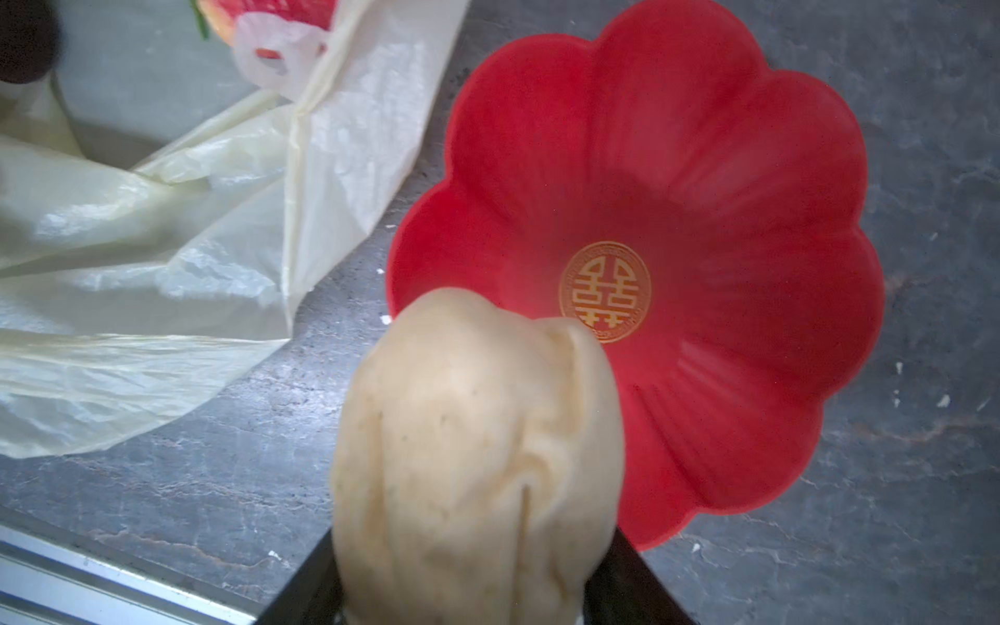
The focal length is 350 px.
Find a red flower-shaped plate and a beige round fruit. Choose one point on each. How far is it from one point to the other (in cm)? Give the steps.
Red flower-shaped plate: at (730, 217), depth ~ 21.4 cm
Beige round fruit: at (475, 459), depth ~ 6.3 cm
Offset across the image ~ 17.4 cm
Depth offset = 21.4 - 6.3 = 15.1 cm
Distance = sqrt(offset across the image**2 + depth offset**2) = sqrt(17.4**2 + 15.1**2) = 23.0 cm
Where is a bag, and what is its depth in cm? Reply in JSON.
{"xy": [136, 243], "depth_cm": 17.8}
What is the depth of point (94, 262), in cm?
17.4
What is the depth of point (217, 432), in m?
0.215
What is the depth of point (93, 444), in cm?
14.7
